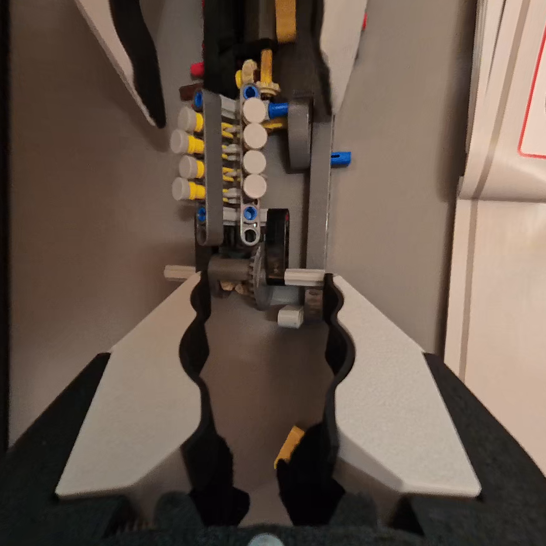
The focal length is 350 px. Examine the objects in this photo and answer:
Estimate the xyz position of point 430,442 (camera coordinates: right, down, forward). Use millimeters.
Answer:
(31, 34, 66)

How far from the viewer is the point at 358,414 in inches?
2.84

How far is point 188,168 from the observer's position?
0.131 m

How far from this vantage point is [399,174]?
0.475ft

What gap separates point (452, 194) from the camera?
13.9 cm

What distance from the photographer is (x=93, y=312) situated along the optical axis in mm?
198

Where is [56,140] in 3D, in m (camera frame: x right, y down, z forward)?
(-0.117, -0.069, 0.200)

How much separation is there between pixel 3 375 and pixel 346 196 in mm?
236

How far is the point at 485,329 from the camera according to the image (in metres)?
0.132

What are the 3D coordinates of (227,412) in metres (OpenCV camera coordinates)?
(-0.023, 0.073, 0.173)

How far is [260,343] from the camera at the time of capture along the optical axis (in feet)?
0.546

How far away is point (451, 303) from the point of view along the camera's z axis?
0.136m

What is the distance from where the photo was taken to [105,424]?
0.070 meters
